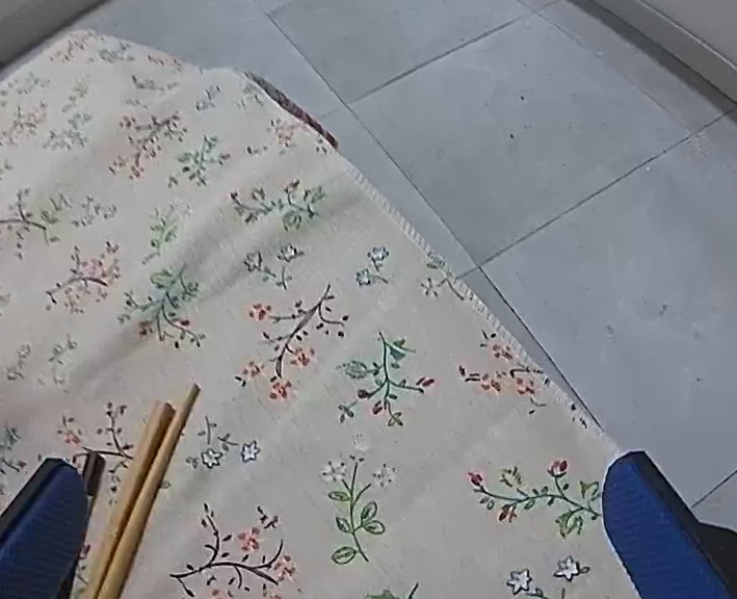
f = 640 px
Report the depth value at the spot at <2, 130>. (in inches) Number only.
18.4
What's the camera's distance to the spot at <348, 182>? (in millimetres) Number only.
337
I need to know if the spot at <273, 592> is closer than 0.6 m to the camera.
yes
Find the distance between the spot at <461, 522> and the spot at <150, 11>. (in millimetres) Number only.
1120
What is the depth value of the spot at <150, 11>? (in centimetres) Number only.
105.9
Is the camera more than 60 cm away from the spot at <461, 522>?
no
